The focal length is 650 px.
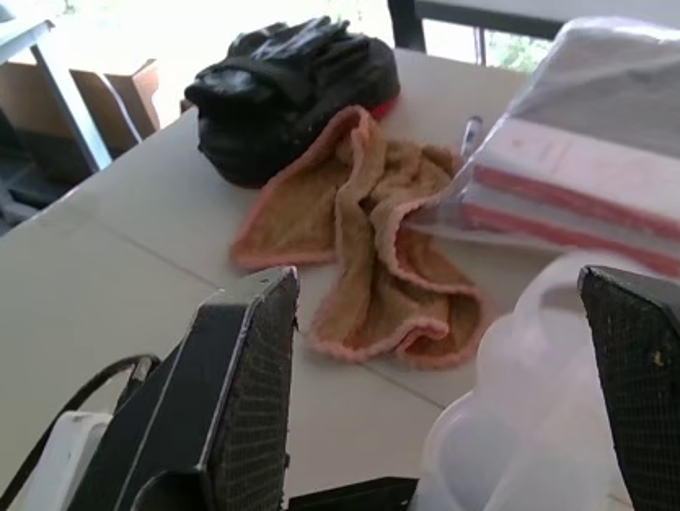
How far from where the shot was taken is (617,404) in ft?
0.283

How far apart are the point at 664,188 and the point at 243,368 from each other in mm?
412

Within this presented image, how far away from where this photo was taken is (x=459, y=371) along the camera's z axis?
41.4cm

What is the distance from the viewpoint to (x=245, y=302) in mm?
79

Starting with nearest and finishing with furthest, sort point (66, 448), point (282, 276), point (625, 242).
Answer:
point (282, 276) < point (66, 448) < point (625, 242)

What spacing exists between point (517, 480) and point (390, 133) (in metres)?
0.534

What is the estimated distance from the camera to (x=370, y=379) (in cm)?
42.4

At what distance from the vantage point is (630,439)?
0.267 ft

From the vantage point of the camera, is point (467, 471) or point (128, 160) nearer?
point (467, 471)

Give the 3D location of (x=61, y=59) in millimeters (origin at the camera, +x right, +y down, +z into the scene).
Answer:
(-585, -412, 1377)

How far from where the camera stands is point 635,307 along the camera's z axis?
81 mm

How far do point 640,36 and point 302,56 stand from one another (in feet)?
0.994

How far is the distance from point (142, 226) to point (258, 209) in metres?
0.118

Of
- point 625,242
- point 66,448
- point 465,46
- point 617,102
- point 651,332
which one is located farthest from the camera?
point 465,46

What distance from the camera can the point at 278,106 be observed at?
0.584 metres

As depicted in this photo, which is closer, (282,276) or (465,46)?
(282,276)

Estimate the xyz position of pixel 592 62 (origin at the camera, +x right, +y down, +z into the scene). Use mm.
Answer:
(212, -162, 529)

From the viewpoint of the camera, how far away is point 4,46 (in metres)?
1.243

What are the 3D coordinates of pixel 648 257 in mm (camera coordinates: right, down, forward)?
(201, 1, 407)

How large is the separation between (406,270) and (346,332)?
62 mm

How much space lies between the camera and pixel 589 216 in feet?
1.392

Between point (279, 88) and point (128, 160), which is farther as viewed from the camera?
point (128, 160)

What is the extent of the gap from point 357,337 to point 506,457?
0.316 m
